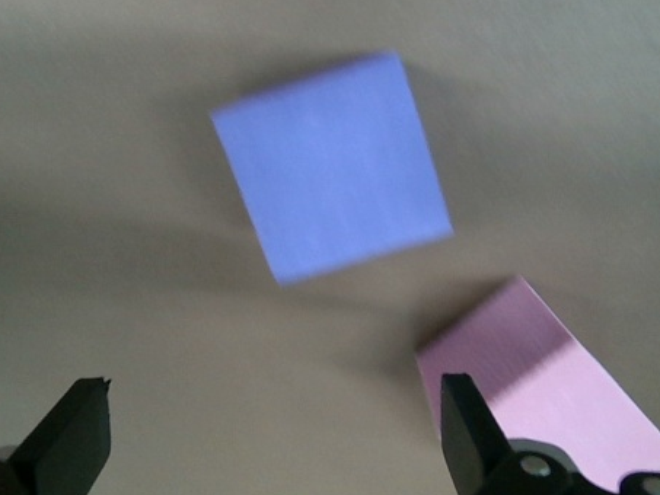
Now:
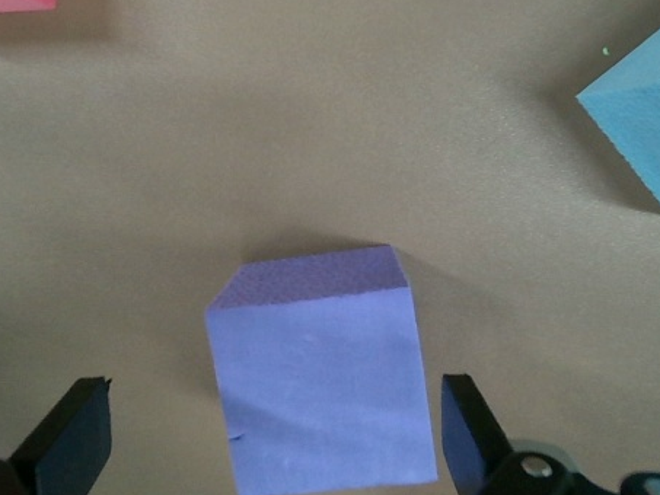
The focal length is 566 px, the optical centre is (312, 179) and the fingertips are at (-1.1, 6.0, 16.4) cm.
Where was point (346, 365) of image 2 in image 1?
[351, 139]
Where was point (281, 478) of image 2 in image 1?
[308, 248]
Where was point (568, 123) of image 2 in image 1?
out of view
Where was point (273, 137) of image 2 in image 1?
out of view
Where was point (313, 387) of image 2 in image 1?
[324, 163]
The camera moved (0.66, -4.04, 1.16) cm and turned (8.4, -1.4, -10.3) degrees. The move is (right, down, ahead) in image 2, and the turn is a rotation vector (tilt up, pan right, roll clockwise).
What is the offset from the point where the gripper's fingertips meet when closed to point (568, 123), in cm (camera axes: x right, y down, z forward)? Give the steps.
Match in image 1: out of view, so can't triangulate
Depth by eye ≈ 20.9 cm
Right of the camera = (x − centre x) × depth ÷ focal length = (568 − 312) × 20.9 ÷ 566 = 9.5 cm
Down from the camera = (y − centre y) × depth ÷ focal length = (123 − 179) × 20.9 ÷ 566 = -2.1 cm
Offset = (right, down, depth) − fingertips = (9.5, -2.1, 20.9) − (-1.1, 6.0, 16.4) = (10.6, -8.1, 4.5) cm
Is that point where the fingertips would close? no
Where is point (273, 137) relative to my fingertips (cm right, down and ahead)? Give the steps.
Match in image 1: out of view, so can't triangulate
Depth by eye ≈ 21.6 cm
Right of the camera = (x − centre x) × depth ÷ focal length = (273 − 312) × 21.6 ÷ 566 = -1.5 cm
Down from the camera = (y − centre y) × depth ÷ focal length = (137 − 179) × 21.6 ÷ 566 = -1.6 cm
Offset = (right, down, depth) − fingertips = (-1.5, -1.6, 21.6) − (-1.1, 6.0, 16.4) = (-0.4, -7.6, 5.2) cm
Is that point where the fingertips would close? no
